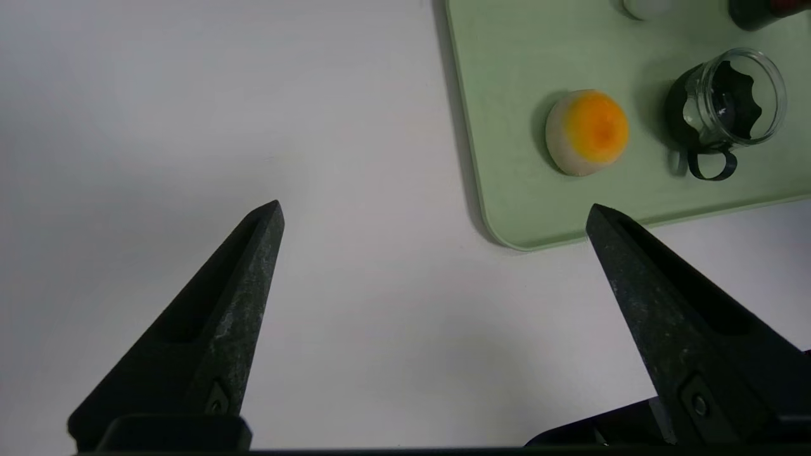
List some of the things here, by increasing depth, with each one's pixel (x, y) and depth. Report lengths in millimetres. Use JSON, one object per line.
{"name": "orange and white ball", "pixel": [587, 131], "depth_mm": 299}
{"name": "green tray", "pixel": [514, 59], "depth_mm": 324}
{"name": "glass jar mug", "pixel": [729, 101], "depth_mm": 330}

